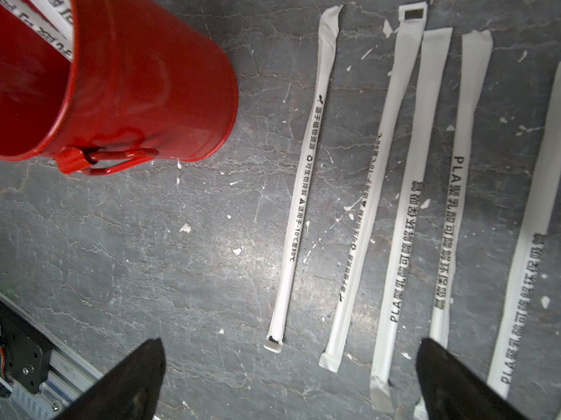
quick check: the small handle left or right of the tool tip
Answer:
left
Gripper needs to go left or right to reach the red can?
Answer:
left
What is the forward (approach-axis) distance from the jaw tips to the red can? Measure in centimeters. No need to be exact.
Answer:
7 cm
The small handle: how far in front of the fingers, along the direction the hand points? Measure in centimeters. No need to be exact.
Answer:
5 cm
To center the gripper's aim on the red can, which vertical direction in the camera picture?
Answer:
up
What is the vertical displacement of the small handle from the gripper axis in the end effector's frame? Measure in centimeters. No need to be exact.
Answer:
up: 5 cm
